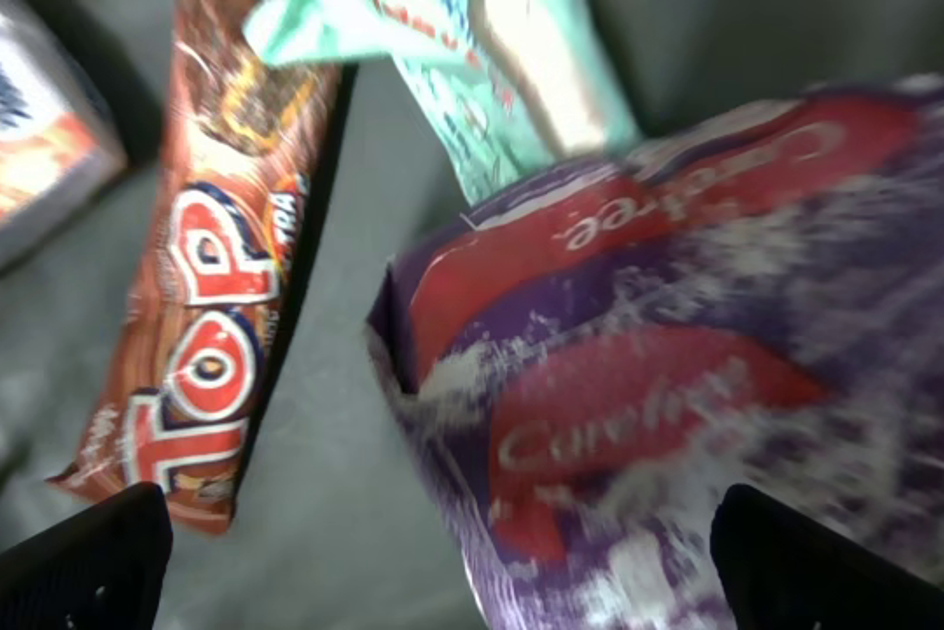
Question: With 6 cm more along my pointing direction, would I still be short of the green packet? Answer yes or no.
Answer: yes

Question: left/right + up/down from the tool axis to the green packet
[cm]
Answer: 1.6 cm right and 7.1 cm up to line up with the green packet.

